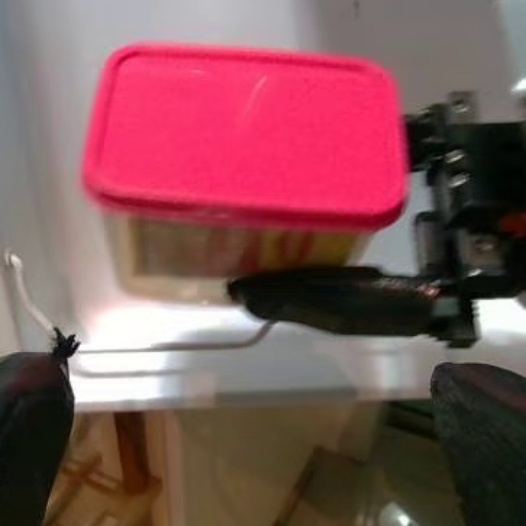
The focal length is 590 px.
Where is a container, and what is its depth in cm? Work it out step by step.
Location: (244, 136)
Opposite edges: (81, 169), (407, 186)
Span in pixels = sqrt((407 - 81)^2 + (186 - 169)^2) = 326 px
Real span: about 9.3 cm
Distance from the camera = focal length * real span / span in pixels = 590 * 9.3 / 326 = 16.8 cm
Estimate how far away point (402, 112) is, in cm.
24.2
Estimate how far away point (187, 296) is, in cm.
22.0
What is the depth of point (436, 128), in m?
0.18
